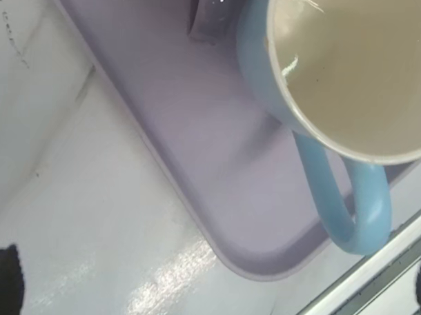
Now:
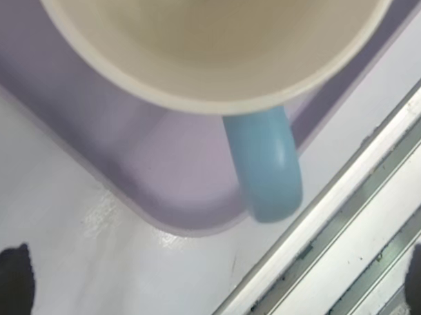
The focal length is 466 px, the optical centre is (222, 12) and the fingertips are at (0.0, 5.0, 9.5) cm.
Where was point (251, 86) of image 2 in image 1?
[359, 145]
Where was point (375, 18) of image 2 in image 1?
out of view
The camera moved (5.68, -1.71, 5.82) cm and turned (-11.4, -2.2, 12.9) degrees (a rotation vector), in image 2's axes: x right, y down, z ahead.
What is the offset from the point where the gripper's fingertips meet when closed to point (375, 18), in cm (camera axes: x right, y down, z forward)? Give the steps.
Match in image 1: out of view, so can't triangulate
Estimated depth: about 10.0 cm
Right of the camera = (x - centre x) * depth / focal length = (375 - 222) * 10.0 / 466 = 3.3 cm
Down from the camera = (y - centre y) * depth / focal length = (18 - 12) * 10.0 / 466 = 0.1 cm
Offset = (right, down, depth) - fingertips = (3.3, 0.1, 10.0) - (0.0, 5.0, 9.5) = (3.3, -4.9, 0.5) cm
Between the fingers? no
